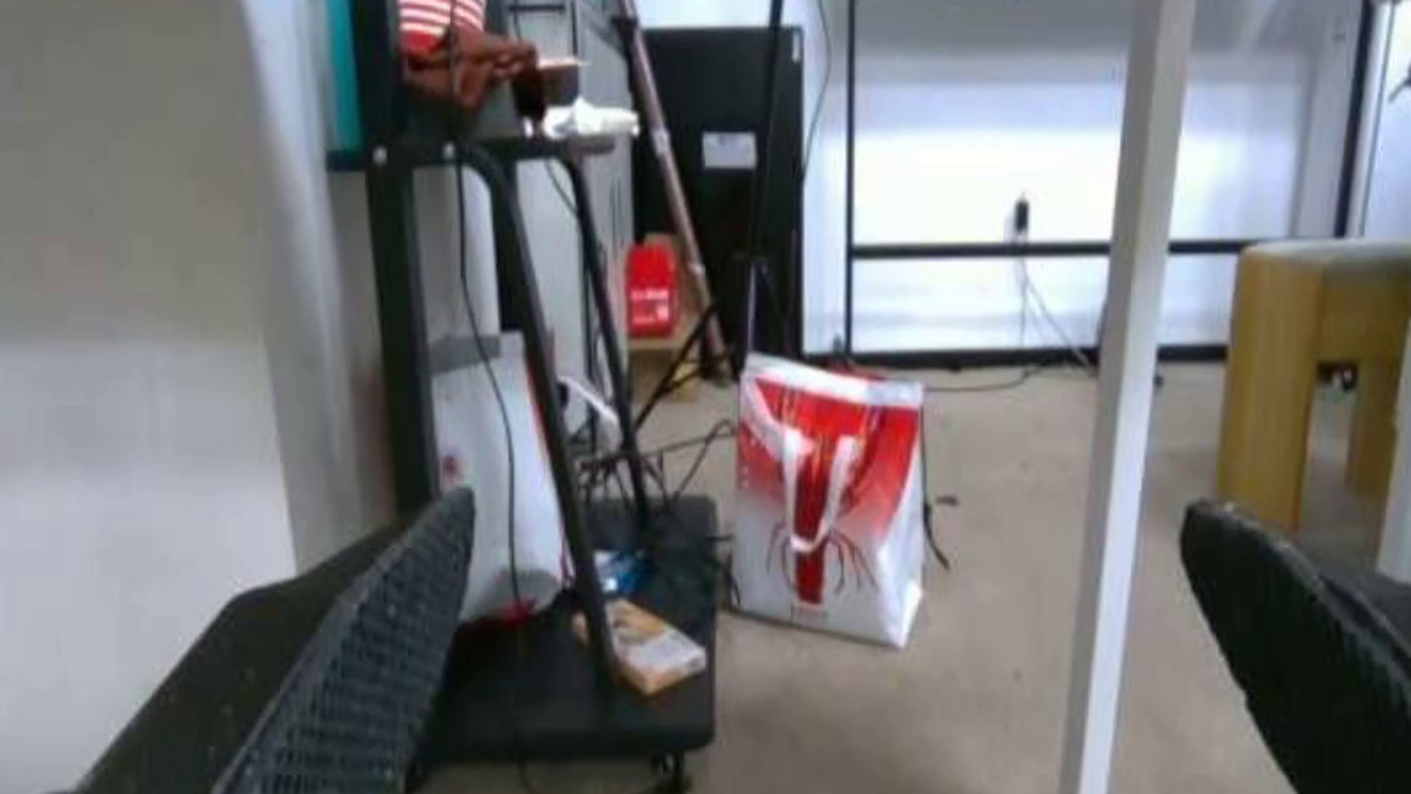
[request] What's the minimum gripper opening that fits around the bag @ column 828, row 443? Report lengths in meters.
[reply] 0.293 meters wide.
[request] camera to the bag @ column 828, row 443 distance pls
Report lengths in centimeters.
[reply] The bag @ column 828, row 443 sits about 132.5 centimeters away.
